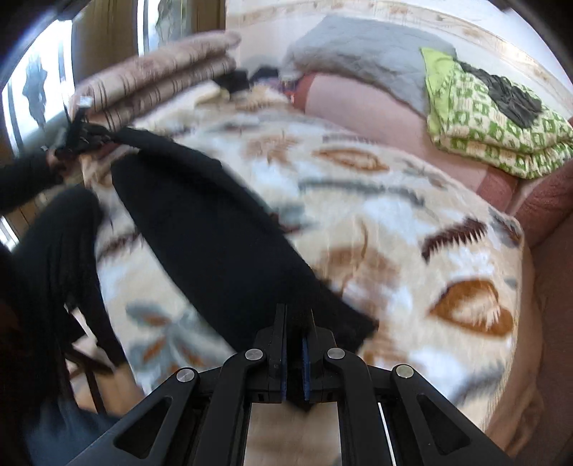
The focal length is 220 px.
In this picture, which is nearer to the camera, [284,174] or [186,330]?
[186,330]

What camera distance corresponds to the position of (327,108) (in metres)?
0.618

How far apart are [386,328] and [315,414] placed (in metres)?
0.109

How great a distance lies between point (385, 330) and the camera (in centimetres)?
19.8

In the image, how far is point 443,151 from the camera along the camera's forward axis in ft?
1.406

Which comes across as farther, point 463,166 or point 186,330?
point 463,166

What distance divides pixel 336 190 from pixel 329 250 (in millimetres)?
146

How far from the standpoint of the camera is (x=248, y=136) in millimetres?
475

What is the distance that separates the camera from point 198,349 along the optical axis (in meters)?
0.178

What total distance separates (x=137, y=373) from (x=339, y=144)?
56.3 cm

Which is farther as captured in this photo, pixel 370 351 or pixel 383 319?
pixel 383 319

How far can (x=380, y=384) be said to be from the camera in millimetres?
61

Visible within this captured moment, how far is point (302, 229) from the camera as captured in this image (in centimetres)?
28.2

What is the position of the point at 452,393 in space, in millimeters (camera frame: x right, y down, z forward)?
(167, 141, 143)

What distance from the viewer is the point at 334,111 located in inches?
23.88

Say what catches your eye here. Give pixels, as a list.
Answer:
- folded green patterned blanket (494, 129)
- grey quilt (362, 50)
- pants (215, 229)

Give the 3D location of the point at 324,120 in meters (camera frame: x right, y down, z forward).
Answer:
(0.124, -0.438, 0.631)

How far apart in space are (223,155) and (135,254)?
26.7 centimetres
